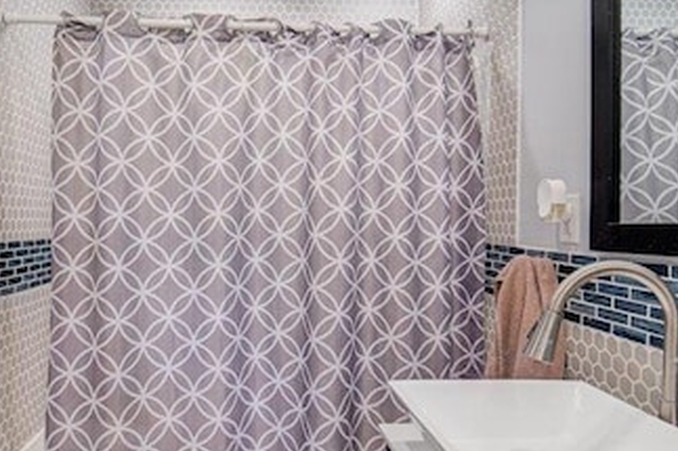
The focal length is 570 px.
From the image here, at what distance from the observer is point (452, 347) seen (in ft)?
5.91

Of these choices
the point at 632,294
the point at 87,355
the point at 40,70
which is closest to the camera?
the point at 632,294

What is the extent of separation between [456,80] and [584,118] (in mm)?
527

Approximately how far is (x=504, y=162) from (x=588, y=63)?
48cm

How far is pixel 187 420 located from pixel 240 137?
0.87 meters

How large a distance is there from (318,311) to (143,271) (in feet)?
1.76

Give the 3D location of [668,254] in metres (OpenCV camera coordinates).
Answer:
(0.59, 0.06, 1.12)

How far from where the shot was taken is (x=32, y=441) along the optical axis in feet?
5.97

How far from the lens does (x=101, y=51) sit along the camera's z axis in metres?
1.64

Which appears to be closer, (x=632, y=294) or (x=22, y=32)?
(x=632, y=294)

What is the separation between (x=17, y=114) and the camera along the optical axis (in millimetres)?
1753

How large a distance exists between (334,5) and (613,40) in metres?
1.70

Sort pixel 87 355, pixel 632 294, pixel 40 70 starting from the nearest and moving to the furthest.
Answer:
pixel 632 294, pixel 87 355, pixel 40 70

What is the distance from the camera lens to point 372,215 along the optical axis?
5.83 ft

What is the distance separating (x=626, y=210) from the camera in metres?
1.24

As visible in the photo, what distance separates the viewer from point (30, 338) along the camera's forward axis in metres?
1.81

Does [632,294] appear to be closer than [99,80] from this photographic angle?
Yes

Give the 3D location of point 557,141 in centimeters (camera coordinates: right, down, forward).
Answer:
(54, -21, 154)

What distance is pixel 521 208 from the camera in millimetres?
1737

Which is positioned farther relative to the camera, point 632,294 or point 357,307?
point 357,307

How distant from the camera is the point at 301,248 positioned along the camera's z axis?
1739 mm

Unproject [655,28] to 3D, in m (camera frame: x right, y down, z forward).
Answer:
(0.59, -0.37, 1.18)

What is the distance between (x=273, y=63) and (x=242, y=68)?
3.8 inches
